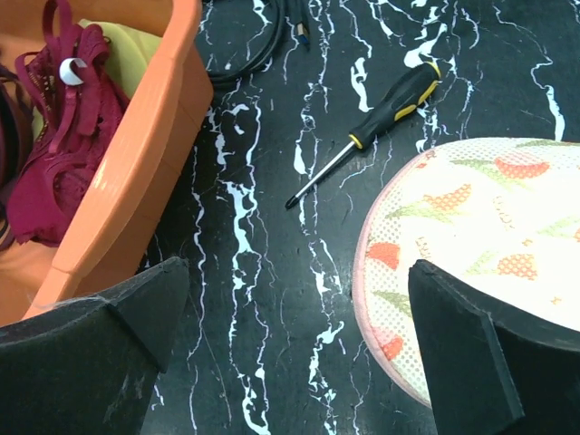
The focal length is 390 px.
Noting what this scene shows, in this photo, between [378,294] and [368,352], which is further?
[368,352]

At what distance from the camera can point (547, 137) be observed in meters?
0.278

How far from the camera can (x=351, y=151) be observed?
1.029 ft

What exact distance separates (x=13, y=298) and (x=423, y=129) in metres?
0.343

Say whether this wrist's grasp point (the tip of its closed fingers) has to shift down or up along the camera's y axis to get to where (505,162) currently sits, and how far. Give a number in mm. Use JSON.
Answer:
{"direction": "up", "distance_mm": 53}

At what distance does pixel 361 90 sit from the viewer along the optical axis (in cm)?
32.7

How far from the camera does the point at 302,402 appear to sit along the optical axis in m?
0.274

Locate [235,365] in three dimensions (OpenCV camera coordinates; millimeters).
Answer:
(-40, 110, 293)

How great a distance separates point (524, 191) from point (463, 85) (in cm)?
11.9

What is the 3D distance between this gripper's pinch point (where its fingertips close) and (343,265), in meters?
0.149

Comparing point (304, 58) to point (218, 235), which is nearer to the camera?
point (218, 235)

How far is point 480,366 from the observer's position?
8.4 cm

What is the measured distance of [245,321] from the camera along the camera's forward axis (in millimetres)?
301

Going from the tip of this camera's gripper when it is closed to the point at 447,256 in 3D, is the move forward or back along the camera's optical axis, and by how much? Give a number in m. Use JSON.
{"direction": "forward", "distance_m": 0.084}

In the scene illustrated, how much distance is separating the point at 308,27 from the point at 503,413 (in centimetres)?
35.5

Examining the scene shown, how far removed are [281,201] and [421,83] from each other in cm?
14.1

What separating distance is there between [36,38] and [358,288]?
1.335 feet

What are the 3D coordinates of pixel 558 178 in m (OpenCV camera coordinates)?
(0.160, -0.024, 0.222)

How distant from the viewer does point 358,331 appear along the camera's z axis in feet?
0.908

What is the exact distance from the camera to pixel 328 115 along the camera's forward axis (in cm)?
32.9

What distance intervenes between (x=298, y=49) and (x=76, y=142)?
7.81 inches

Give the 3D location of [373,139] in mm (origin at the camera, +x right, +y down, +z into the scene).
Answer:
(67, -62, 308)

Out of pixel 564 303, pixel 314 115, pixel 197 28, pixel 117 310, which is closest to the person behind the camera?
pixel 117 310

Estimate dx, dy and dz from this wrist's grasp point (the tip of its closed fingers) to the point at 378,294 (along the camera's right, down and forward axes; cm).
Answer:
(5.2, 2.8, 8.8)

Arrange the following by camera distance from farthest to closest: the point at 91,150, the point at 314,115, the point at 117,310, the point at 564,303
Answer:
the point at 314,115, the point at 91,150, the point at 564,303, the point at 117,310

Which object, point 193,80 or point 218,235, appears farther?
point 218,235

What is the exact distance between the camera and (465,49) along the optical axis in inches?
12.30
